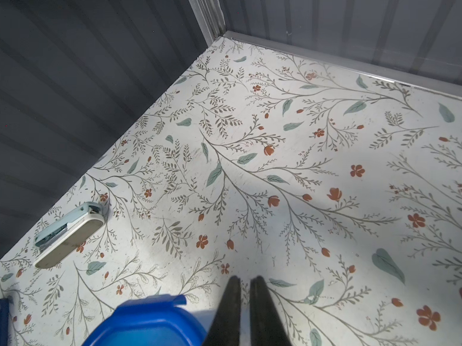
Q: In 3D, how far are the fingertips from the pale off-white stapler? Round it.
A: Something like 33 cm.
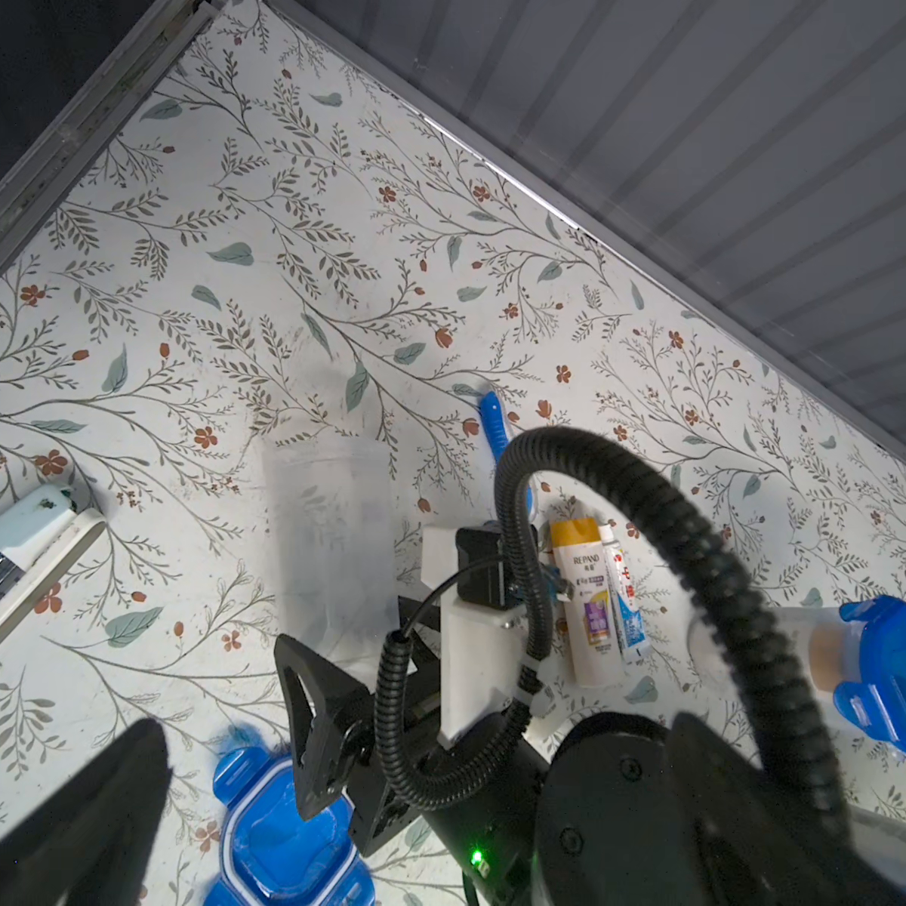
Q: In 3D, how far are the fingertips from the toothpaste tube seen at (624, 607)? Round it.
A: Something like 37 cm.
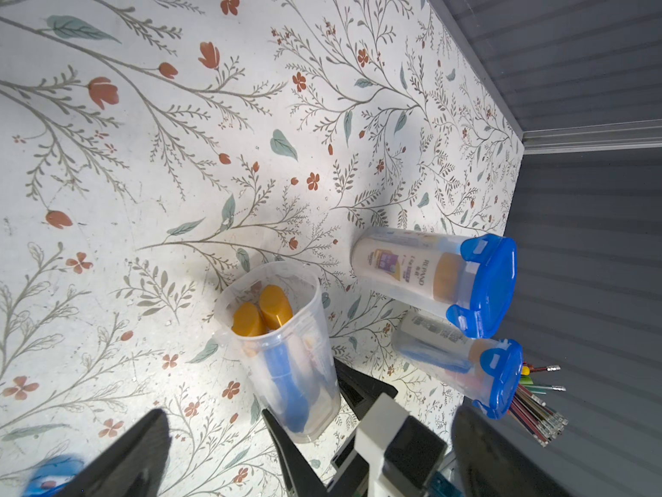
Q: In 3D, how far are the fingertips from the closed jar seen at (429, 272)? Round it.
A: Something like 21 cm.
